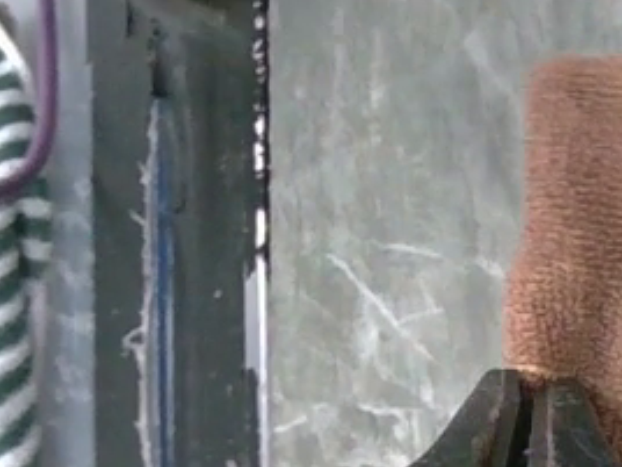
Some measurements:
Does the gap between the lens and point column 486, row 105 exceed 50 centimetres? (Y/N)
N.
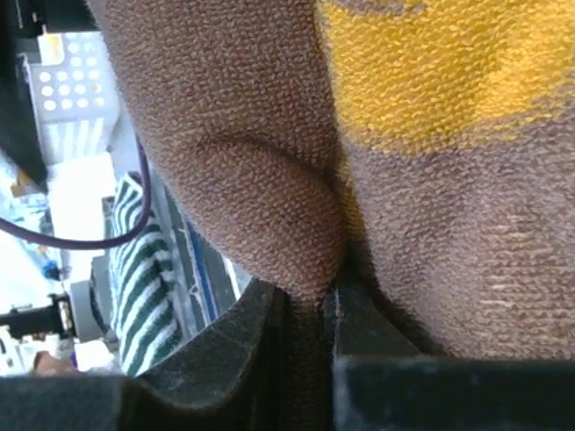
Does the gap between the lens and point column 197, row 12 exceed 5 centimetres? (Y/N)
Y.
